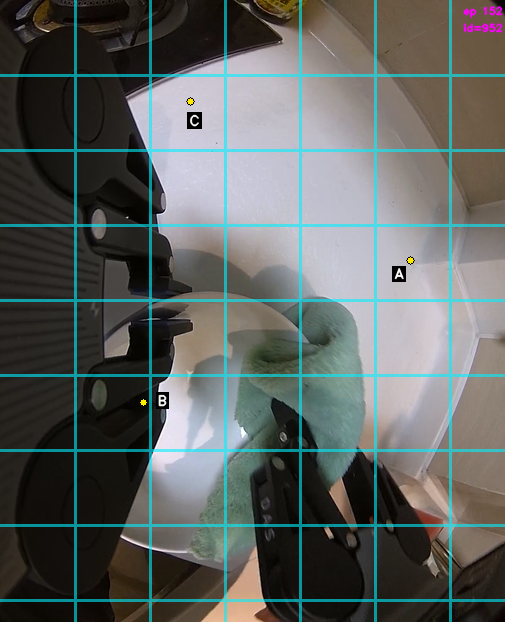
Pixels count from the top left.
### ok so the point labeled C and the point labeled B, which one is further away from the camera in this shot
The point labeled C.

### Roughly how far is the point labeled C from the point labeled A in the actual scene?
About 31.0 cm.

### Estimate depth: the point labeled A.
About 32.6 cm.

